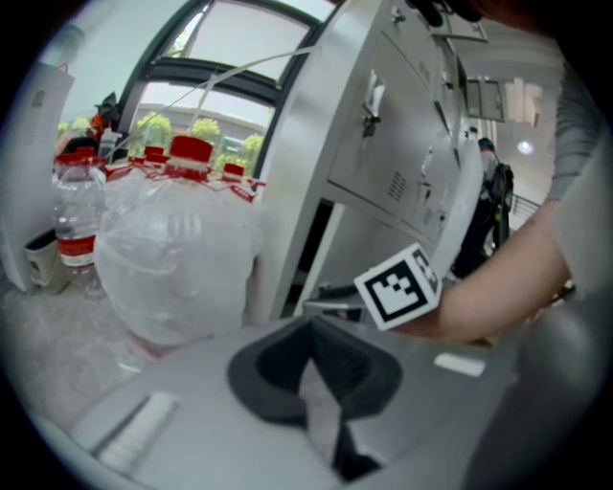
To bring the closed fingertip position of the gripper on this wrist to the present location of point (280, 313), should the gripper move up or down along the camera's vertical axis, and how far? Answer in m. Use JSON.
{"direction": "down", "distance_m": 0.110}

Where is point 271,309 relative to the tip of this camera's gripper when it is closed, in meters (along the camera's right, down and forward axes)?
(-0.092, 0.092, 0.196)

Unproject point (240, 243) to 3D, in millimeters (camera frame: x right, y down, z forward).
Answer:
(-116, -4, 233)

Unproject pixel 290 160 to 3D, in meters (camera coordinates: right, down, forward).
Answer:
(-0.041, -0.199, 0.304)

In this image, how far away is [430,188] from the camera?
1.339 ft

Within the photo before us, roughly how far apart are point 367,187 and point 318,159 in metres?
0.127

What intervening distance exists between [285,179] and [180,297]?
29.9 cm

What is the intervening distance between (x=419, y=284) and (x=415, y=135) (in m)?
0.415

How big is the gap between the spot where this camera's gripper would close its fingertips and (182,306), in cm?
16.5

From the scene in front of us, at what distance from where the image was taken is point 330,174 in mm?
232

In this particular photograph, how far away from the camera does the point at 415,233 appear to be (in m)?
0.468

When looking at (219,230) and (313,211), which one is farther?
(313,211)

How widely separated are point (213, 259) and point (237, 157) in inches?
33.56

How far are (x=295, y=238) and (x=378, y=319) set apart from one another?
7.13 inches

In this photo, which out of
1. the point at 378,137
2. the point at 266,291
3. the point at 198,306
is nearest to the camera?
the point at 198,306

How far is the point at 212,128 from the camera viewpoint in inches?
23.85

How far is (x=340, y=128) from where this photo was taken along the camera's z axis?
0.659 feet

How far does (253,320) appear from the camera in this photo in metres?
0.417

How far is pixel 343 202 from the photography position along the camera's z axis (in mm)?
268

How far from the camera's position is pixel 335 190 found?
9.83 inches

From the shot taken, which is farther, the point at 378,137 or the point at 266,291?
the point at 266,291

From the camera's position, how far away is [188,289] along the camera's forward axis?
0.139 m

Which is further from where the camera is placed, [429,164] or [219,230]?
[429,164]

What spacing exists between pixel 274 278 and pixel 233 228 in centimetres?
14.1

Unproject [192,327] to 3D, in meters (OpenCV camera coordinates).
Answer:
(-0.158, 0.113, 0.150)

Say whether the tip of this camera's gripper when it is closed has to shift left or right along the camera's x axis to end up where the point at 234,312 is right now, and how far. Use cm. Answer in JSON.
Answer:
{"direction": "left", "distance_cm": 13.9}

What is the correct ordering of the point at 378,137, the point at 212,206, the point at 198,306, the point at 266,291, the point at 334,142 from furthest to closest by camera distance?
the point at 266,291
the point at 378,137
the point at 334,142
the point at 212,206
the point at 198,306
